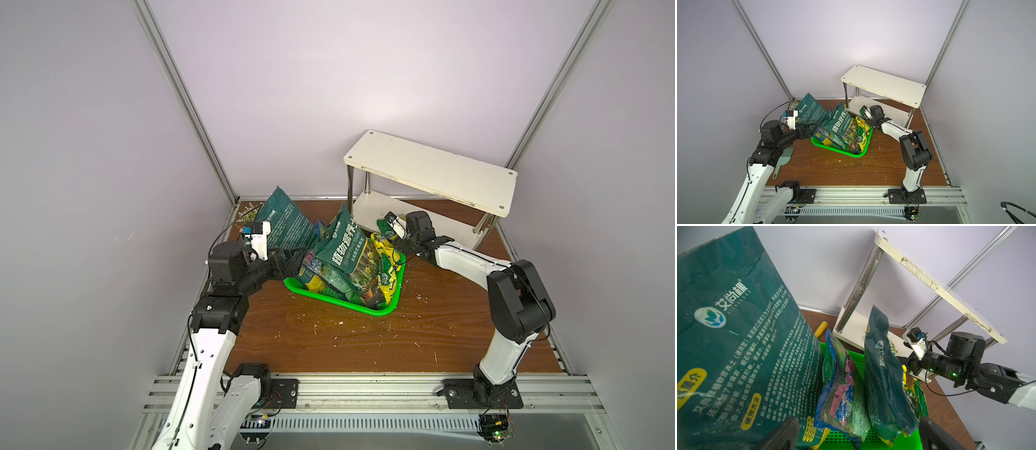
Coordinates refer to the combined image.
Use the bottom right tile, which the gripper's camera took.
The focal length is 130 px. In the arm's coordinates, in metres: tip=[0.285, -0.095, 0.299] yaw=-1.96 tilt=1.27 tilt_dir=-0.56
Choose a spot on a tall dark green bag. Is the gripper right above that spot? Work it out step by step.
Tall dark green bag: pixel (735, 342)
Going straight down, the gripper lands at: (811, 444)
Error right in the picture ≈ -0.108 m
Error up in the picture ≈ 0.053 m
Picture right, in the arm's axes = (cos(yaw), sin(yaw)) = (cos(-1.96), sin(-1.96)) = (-0.379, -0.925)
Picture up, in the arm's axes = (-sin(yaw), cos(yaw)) = (0.925, -0.379)
Move = error right × picture right + error up × picture up = -0.108 × (-0.379, -0.925) + 0.053 × (0.925, -0.379) = (0.090, 0.080) m
New position = tip + move = (0.285, -0.095) + (0.090, 0.080) = (0.375, -0.015) m
Distance to move = √(0.090² + 0.080²) = 0.120 m
Lined up (within 0.02 m)? 0.120 ≥ 0.02, so no
